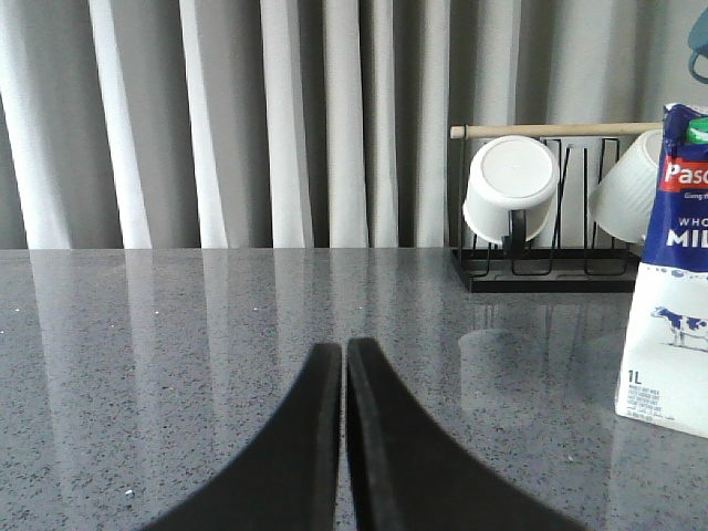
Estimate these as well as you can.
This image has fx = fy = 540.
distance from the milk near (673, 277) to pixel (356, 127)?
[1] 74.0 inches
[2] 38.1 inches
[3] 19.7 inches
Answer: [3]
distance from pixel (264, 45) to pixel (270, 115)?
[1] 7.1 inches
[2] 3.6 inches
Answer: [2]
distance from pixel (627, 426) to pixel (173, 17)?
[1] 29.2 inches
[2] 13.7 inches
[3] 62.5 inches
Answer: [1]
